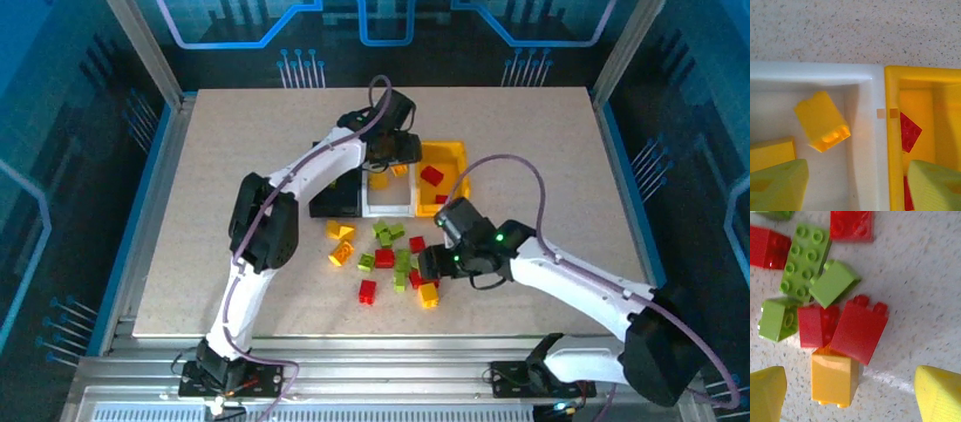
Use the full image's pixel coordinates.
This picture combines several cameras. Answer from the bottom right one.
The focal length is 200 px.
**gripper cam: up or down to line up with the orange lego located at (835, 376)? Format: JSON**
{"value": "down"}

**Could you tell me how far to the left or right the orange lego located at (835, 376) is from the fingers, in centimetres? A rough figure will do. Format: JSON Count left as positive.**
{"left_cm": 1}

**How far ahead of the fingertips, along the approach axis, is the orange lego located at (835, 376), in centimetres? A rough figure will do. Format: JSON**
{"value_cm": 4}

